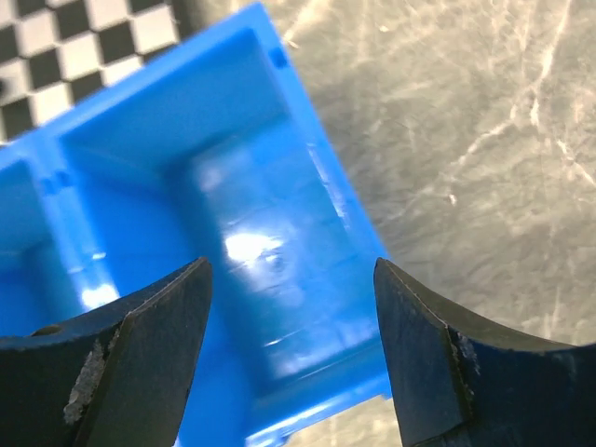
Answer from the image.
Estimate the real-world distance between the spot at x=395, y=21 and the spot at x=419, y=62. About 4.2 cm.
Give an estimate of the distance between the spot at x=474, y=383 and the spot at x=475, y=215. About 24.6 cm.
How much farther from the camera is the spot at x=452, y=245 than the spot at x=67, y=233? About 7.7 cm.
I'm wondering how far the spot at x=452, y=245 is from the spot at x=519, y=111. About 11.8 cm.
